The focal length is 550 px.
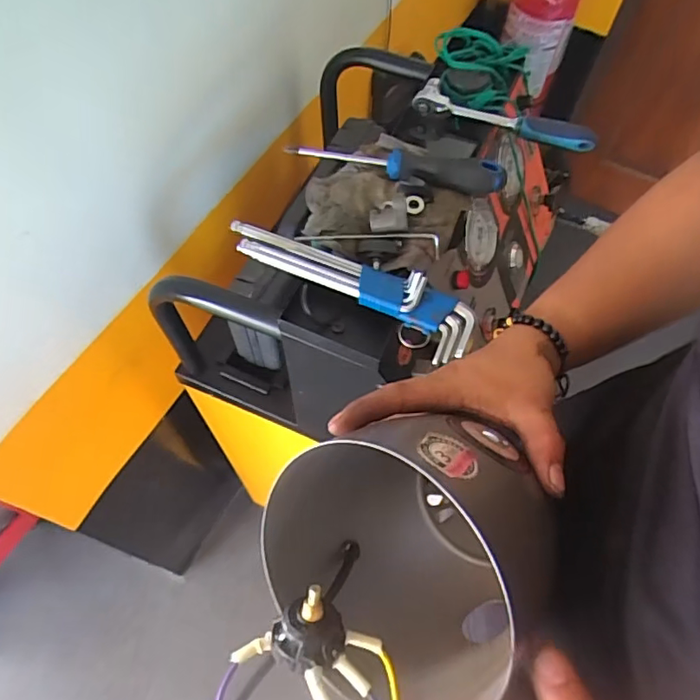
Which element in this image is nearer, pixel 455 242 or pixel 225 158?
pixel 455 242

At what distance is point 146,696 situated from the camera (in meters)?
1.157

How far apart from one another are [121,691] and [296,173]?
43.68 inches

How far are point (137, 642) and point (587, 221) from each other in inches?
64.58

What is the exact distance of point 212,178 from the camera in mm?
725

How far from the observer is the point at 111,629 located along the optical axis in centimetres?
120.3

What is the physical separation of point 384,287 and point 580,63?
124.1 cm

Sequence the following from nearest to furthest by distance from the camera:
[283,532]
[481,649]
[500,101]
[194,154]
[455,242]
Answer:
[481,649]
[283,532]
[455,242]
[500,101]
[194,154]

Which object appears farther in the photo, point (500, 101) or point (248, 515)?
point (248, 515)

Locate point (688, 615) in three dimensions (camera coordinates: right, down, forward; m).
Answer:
(0.151, 0.118, 0.240)

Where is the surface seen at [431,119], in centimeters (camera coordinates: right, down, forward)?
(8.6, -24.1, 56.9)

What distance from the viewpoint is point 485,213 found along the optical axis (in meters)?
0.573

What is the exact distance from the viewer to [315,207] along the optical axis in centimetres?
51.4

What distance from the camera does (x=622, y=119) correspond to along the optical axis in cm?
148.3

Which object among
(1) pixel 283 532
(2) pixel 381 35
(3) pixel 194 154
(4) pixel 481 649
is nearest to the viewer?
(4) pixel 481 649

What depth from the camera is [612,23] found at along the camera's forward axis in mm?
1312

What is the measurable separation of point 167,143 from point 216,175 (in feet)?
0.320

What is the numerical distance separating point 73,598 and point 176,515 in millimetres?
365

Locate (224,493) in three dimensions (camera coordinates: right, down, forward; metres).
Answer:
(-0.277, 0.318, 1.235)

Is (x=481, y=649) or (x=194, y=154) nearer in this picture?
(x=481, y=649)

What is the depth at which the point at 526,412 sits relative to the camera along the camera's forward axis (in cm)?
32.9

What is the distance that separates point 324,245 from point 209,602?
1048mm

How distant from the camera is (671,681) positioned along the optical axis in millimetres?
242
